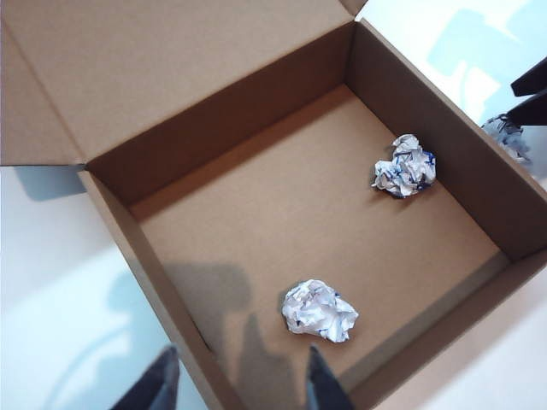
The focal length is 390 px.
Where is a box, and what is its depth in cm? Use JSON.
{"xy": [231, 124], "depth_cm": 26.7}
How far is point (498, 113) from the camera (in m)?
0.305
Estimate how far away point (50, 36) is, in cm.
23.8
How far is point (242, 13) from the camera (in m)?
0.253
